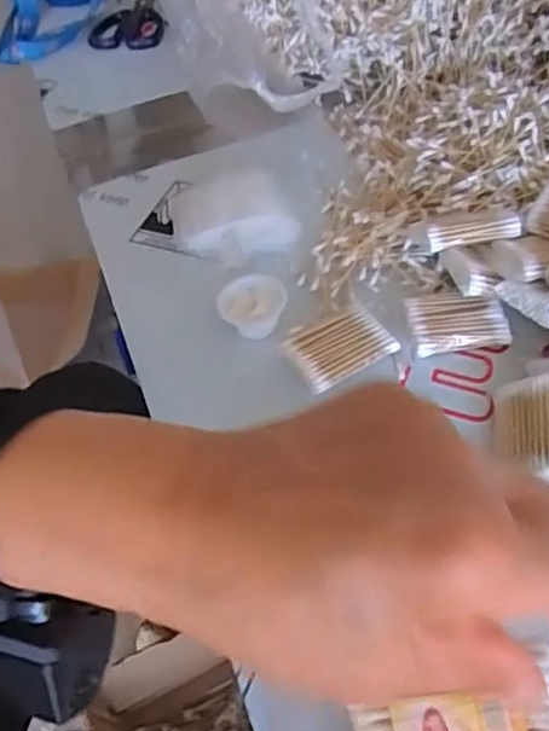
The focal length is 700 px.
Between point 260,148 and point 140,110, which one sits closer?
point 260,148

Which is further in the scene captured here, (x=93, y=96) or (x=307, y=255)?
(x=93, y=96)

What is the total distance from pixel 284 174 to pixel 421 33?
20.7cm

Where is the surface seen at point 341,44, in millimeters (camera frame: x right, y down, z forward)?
(67, -319, 675)

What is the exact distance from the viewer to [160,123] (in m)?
0.770

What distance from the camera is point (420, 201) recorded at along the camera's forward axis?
1.948 ft

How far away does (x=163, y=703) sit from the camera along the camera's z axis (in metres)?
0.832

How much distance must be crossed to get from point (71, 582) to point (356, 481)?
8.2 cm

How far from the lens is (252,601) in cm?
17.6

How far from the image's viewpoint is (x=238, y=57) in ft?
2.151

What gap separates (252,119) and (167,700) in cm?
65.4

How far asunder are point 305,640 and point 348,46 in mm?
634

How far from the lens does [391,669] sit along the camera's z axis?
18.7 cm

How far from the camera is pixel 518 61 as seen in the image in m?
0.672

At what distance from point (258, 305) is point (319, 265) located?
0.262ft

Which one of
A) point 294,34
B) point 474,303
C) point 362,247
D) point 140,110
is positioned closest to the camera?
point 474,303

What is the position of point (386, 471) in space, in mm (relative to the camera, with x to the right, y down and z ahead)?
(29, 27, 179)

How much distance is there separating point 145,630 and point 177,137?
0.545 metres

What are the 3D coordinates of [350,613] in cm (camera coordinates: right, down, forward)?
(1.8, 5.9, 17.3)

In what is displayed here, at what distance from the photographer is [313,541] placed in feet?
0.575

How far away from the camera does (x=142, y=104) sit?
786 millimetres

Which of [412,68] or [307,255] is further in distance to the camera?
[412,68]

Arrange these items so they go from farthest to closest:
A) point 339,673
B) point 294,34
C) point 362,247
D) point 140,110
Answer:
point 140,110
point 294,34
point 362,247
point 339,673
